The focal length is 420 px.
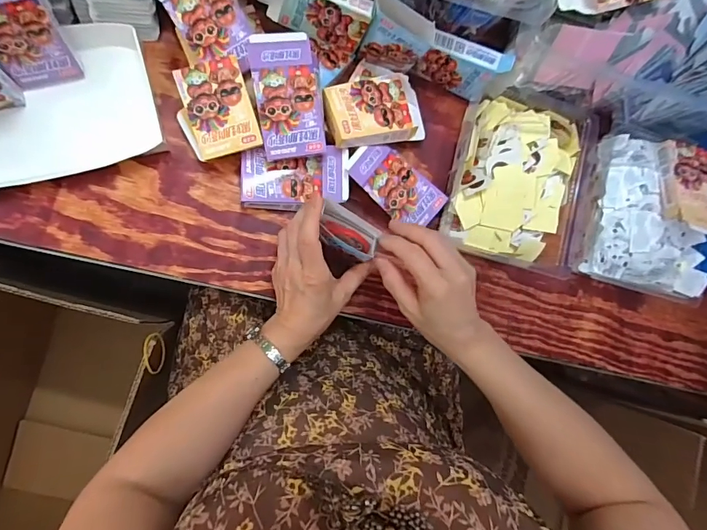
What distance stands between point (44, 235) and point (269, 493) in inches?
14.95

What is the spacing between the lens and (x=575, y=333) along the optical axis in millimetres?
576

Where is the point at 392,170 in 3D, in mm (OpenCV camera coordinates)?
(44, -110, 493)

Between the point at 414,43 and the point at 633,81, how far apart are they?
272 mm

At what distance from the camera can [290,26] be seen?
464mm

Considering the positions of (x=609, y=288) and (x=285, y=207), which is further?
(x=609, y=288)

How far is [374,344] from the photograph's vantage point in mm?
551

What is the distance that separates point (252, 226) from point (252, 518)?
1.054 ft

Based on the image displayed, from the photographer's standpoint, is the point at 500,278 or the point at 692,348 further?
the point at 692,348

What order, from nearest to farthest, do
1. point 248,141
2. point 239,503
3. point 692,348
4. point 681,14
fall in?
point 239,503 → point 248,141 → point 681,14 → point 692,348

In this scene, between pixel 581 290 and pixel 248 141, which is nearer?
pixel 248 141

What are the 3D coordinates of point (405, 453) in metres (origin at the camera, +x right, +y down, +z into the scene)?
(0.035, 0.131, 0.295)

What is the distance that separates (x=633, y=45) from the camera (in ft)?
1.611

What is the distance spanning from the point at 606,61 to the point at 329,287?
0.413 metres

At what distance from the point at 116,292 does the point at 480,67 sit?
812 millimetres

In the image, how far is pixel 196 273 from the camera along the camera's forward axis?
0.472 m

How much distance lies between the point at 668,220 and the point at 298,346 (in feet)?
1.574

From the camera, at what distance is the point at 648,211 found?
543mm

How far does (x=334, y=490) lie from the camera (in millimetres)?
254

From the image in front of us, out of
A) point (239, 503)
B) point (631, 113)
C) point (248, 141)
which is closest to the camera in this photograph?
point (239, 503)

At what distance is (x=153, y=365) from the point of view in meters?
0.438

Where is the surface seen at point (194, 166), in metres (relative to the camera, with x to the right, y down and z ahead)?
(-0.184, -0.114, 0.477)

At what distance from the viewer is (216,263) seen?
0.476 metres
